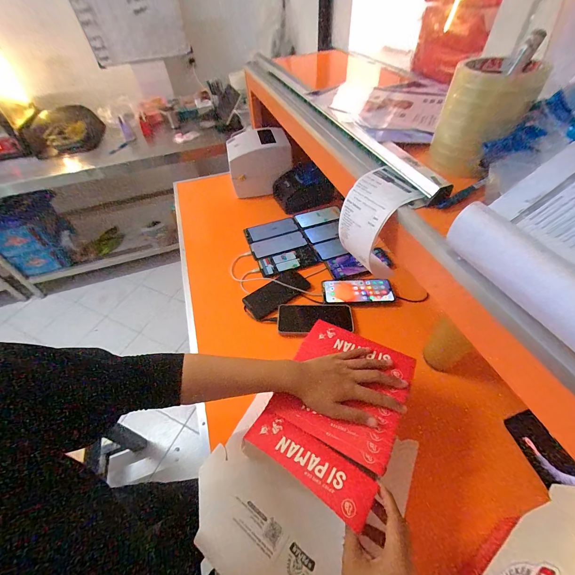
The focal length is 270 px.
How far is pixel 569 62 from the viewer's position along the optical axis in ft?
1.308

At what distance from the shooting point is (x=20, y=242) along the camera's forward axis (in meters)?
1.589

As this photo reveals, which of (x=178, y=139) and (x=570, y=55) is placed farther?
(x=178, y=139)

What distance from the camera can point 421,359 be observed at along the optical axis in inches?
22.20

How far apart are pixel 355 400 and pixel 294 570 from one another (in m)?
0.238

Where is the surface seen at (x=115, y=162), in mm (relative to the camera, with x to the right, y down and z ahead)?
(-942, -689, 1491)

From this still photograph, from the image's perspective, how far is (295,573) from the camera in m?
0.365

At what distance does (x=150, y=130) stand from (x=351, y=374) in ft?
6.459

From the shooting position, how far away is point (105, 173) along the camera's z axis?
4.806ft

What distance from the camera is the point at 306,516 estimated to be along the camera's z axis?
404 mm

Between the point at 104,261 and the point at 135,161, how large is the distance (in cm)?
77.8

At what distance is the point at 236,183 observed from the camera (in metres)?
0.970

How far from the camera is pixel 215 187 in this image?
1151mm

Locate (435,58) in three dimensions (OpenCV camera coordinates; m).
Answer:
(0.354, -0.550, 0.651)

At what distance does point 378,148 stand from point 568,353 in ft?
1.076

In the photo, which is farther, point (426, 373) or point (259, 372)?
point (426, 373)

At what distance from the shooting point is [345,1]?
851 mm

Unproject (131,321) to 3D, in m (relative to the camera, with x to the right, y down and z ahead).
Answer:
(-1.175, 0.253, 2.039)

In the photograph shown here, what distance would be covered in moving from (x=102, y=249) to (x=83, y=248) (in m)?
0.104

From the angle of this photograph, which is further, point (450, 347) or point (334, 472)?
point (450, 347)

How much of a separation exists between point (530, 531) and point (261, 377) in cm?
37.1

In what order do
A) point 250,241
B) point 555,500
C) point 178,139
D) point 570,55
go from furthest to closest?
point 178,139
point 250,241
point 570,55
point 555,500

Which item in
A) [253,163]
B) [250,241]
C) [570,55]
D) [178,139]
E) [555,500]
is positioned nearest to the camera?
[555,500]
